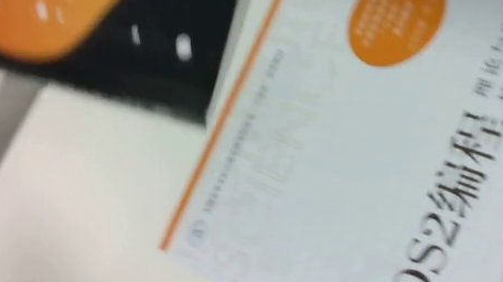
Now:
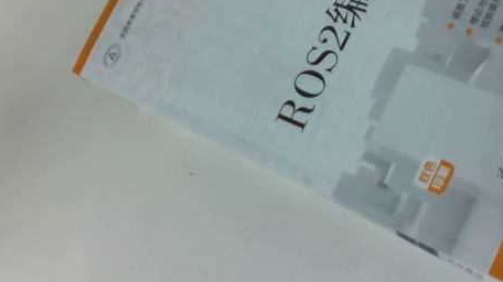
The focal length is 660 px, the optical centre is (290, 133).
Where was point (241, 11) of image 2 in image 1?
[330, 189]
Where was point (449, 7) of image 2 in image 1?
out of view
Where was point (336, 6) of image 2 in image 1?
[440, 188]
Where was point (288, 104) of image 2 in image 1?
out of view
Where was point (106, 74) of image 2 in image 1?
[191, 254]
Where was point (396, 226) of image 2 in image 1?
out of view
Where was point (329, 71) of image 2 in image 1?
[435, 272]
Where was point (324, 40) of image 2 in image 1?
[428, 231]
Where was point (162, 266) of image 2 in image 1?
out of view
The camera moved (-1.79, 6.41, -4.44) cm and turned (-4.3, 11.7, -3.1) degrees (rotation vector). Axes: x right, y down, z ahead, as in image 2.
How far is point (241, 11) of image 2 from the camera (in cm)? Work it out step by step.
Same point in image 1: (330, 189)
Lens distortion: small
Corrected for the turn = (330, 189) rotated by (4.3, -11.7, 3.1) degrees = (193, 138)
Parallax in y = 138 - 11 = 127 px
Pixels from centre = 138 - 133 = 5 px
Depth = (focal length * move down - pixels from centre * move ahead) / parallax = (660 * 6.41 - 5 * (-4.44)) / 127 = (4230.6 - (-22.2)) / 127 = 4252.8 / 127 = 33.5 cm
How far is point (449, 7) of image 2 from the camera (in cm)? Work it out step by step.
Same point in image 1: out of view, so can't triangulate
Estimated depth ≈ 29.2 cm
